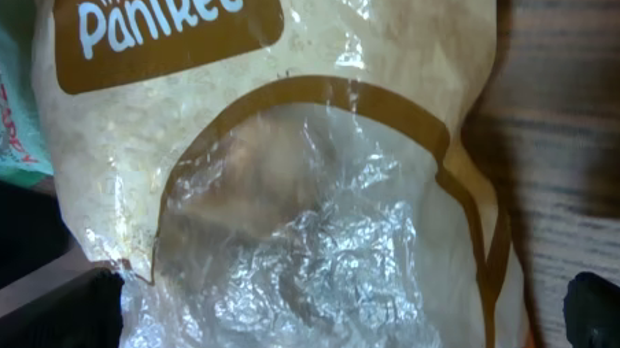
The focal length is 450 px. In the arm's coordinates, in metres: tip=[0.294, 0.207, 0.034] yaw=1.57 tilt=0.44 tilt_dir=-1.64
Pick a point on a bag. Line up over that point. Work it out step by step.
Bag: at (265, 37)
Going straight down, the gripper lands at: (353, 294)
Offset right in the picture ≈ -0.023 m
Offset up in the picture ≈ 0.051 m
Picture right, in the arm's axes = (cos(yaw), sin(yaw)) = (cos(1.57), sin(1.57)) = (0.001, 1.000)
Picture up, in the arm's axes = (-sin(yaw), cos(yaw)) = (-1.000, 0.001)
Move = offset right × picture right + offset up × picture up = -0.023 × (0.001, 1.000) + 0.051 × (-1.000, 0.001) = (-0.051, -0.023) m
Goal = tip + move = (0.294, 0.207) + (-0.051, -0.023) = (0.243, 0.184) m
Length of the move = √((-0.051)² + (-0.023)²) = 0.056 m
Lined up already (within 0.02 m)? 0.056 ≥ 0.02, so no
